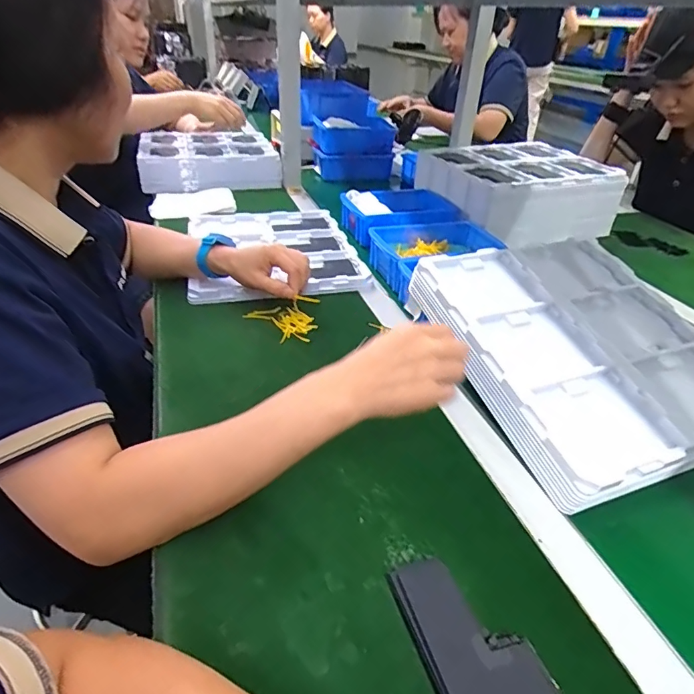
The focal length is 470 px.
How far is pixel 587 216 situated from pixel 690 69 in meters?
0.362

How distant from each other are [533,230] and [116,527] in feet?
2.777

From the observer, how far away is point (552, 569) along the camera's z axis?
1.228 ft

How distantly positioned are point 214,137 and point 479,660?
1232 mm

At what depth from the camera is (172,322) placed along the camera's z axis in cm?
62.9

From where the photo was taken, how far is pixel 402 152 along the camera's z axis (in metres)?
1.253

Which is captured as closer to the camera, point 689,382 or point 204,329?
point 689,382

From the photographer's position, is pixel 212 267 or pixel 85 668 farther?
pixel 212 267

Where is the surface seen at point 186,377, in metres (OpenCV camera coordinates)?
(-0.182, 0.034, 0.528)

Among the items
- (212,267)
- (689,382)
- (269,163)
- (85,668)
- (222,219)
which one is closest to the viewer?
(85,668)

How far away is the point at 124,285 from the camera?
23.32 inches

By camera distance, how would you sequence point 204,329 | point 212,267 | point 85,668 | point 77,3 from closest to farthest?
point 85,668 → point 77,3 → point 204,329 → point 212,267

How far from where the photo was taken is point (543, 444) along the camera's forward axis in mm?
424

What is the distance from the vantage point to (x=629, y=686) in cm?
31.1

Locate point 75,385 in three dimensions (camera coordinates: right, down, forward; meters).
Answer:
(-0.206, 0.029, 0.355)

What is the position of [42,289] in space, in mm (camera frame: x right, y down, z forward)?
(-234, -44, 359)

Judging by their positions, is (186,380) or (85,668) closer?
(85,668)

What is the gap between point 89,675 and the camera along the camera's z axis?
23.8 cm

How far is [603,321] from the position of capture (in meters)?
0.552

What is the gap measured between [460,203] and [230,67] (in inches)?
80.74

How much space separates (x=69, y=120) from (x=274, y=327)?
316 mm

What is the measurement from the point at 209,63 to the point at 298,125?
5.911 ft

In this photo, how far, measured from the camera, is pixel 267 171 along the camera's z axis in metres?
1.117
